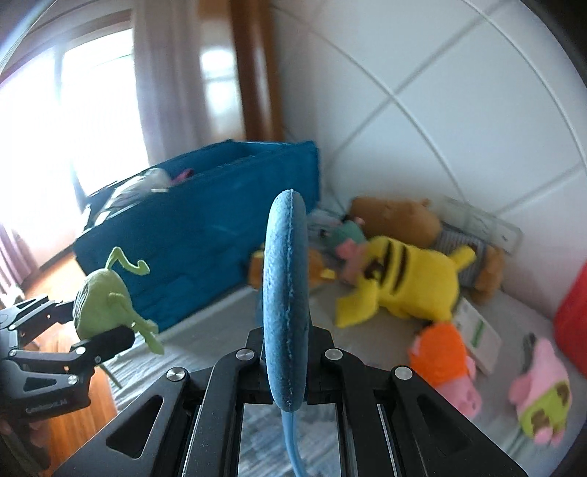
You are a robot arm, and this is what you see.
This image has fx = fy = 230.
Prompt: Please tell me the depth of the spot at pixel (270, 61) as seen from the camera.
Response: I'd estimate 24.3 inches.

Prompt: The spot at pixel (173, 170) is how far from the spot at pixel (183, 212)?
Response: It comes to 16.1 inches.

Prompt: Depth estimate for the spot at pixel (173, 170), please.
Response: It's about 25.5 inches away.

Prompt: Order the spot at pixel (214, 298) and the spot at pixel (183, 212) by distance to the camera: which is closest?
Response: Going with the spot at pixel (183, 212).

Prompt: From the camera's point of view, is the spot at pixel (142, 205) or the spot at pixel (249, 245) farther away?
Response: The more distant is the spot at pixel (249, 245).

